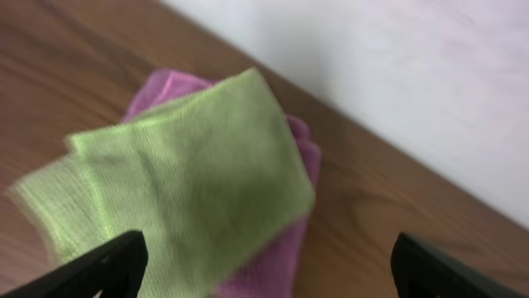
Relative to the hand, does the yellow-green terry cloth at [188, 175] fall on the left or right?
A) right
B) left

B

From the tips of the fingers, how far forward along the approach axis is the yellow-green terry cloth at [188, 175]?
A) 147 mm
B) 75 mm

B

